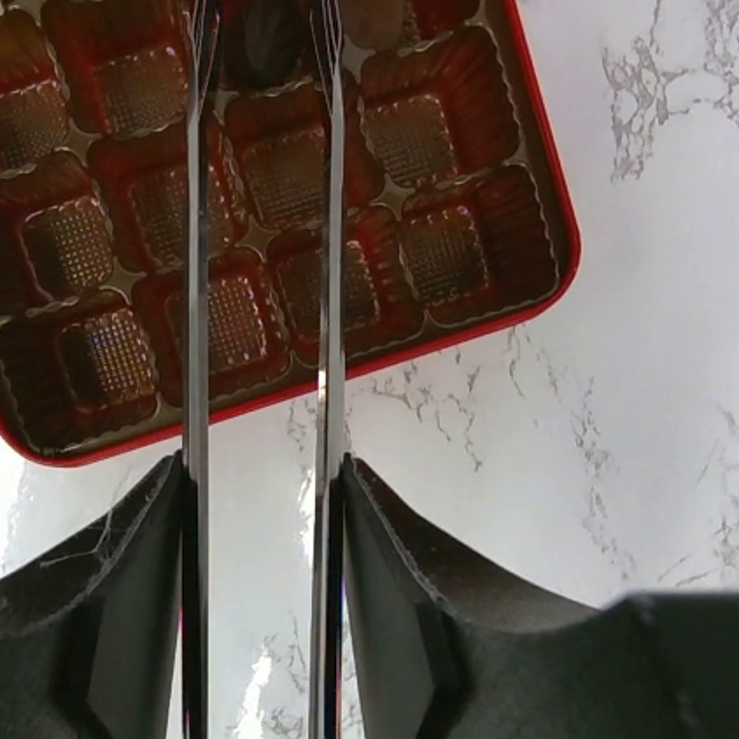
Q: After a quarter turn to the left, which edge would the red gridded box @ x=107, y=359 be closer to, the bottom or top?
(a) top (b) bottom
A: b
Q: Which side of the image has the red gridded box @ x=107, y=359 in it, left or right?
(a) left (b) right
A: a
